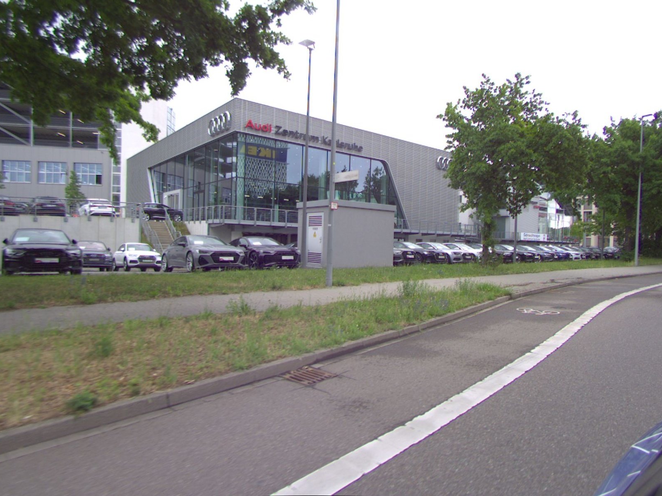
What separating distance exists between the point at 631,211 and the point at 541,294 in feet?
86.0

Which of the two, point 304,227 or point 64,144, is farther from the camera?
point 64,144

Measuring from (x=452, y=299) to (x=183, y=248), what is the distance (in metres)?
9.76

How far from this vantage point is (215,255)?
13.8 metres

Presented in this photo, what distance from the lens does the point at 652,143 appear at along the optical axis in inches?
1094

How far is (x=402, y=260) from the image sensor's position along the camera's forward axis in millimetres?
19708

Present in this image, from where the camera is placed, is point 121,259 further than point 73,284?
Yes

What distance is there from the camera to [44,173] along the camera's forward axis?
57.1m

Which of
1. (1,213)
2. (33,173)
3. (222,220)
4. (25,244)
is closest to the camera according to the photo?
(25,244)

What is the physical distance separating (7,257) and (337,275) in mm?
9183

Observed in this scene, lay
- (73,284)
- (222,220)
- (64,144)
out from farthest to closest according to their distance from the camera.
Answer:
(64,144), (222,220), (73,284)

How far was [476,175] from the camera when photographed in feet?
58.4

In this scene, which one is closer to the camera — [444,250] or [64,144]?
[444,250]

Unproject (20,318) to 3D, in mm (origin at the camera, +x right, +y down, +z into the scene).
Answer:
(-4953, 1085, 6360)

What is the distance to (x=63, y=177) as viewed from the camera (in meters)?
48.8

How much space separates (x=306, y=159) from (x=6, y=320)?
10.8 meters

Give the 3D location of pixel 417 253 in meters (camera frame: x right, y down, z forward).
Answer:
(4.26, 0.24, 20.55)

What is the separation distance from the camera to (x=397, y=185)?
42.5 meters

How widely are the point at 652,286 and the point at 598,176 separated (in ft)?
54.9

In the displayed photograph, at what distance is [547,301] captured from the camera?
11.0 meters

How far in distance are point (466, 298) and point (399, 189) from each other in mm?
34030

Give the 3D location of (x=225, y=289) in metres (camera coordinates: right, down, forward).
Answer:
(-2.55, 0.96, 9.83)

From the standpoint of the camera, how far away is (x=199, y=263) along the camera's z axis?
13.6 metres
